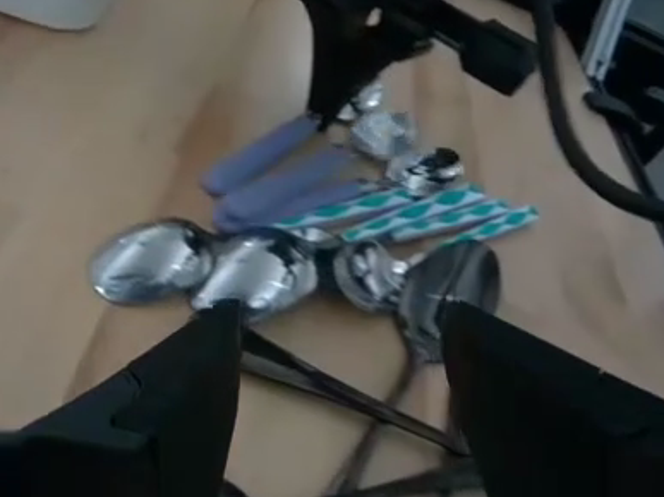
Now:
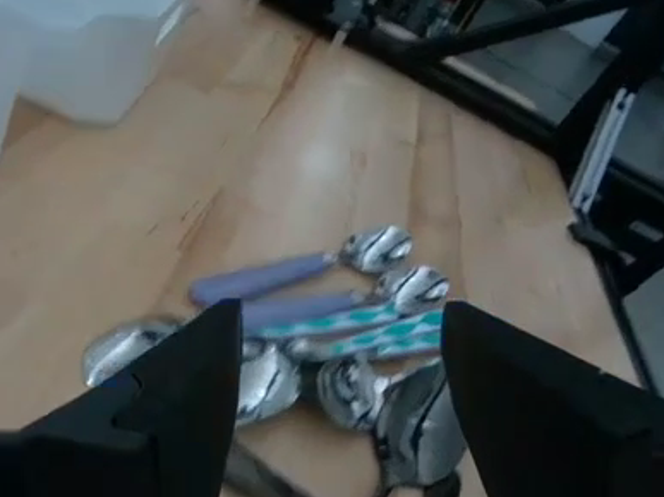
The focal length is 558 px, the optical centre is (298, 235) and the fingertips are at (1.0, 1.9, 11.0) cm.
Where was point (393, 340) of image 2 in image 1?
[408, 222]
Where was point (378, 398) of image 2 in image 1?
[397, 280]
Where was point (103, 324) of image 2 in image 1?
[105, 233]
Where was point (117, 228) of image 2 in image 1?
[108, 136]
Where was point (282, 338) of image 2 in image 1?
[293, 228]
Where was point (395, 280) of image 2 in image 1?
[405, 164]
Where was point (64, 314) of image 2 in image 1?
[62, 227]
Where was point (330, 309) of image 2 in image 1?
[340, 197]
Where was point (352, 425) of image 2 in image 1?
[374, 308]
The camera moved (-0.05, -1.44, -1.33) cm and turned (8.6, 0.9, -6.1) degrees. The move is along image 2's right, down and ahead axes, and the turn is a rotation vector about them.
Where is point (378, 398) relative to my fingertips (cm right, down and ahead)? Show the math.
Match in image 1: (397, 280)
Lens distortion: small
Without the rotation = (397, 280) rotated by (-8.6, -0.9, 6.1) degrees = (380, 376)
Parallax in y = 376 - 398 = -22 px
Pixels from centre = 376 - 235 = 141 px
Depth = (focal length * move down - pixels from centre * move ahead) / parallax = (558 * (-1.44) - 141 * (-1.33)) / (-22) = (-803.52 - (-187.53)) / (-22) = -615.99 / (-22) = 28.0 cm
Right of the camera = (x - centre x) * depth / focal length = (378 - 298) * 28.0 / 558 = 4.0 cm
Down from the camera = (y - centre y) * depth / focal length = (398 - 235) * 28.0 / 558 = 8.2 cm
Offset = (right, down, depth) - fingertips = (4.0, 8.2, 28.0) - (1.0, 1.9, 11.0) = (3.0, 6.3, 17.0) cm
Between the fingers? no
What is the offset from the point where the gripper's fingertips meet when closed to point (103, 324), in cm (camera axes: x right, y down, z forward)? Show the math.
Match in image 1: (105, 233)
Lens distortion: small
Without the rotation = (105, 233) rotated by (-8.6, -0.9, 6.1) degrees = (90, 296)
Parallax in y = 296 - 324 = -28 px
Pixels from centre = 296 - 235 = 61 px
Depth = (focal length * move down - pixels from centre * move ahead) / parallax = (558 * (-1.44) - 61 * (-1.33)) / (-28) = (-803.52 - (-81.13)) / (-28) = -722.39 / (-28) = 25.8 cm
Right of the camera = (x - centre x) * depth / focal length = (103 - 298) * 25.8 / 558 = -9.0 cm
Down from the camera = (y - centre y) * depth / focal length = (324 - 235) * 25.8 / 558 = 4.1 cm
Offset = (right, down, depth) - fingertips = (-9.0, 4.1, 25.8) - (1.0, 1.9, 11.0) = (-10.0, 2.2, 14.8) cm
Between the fingers? no
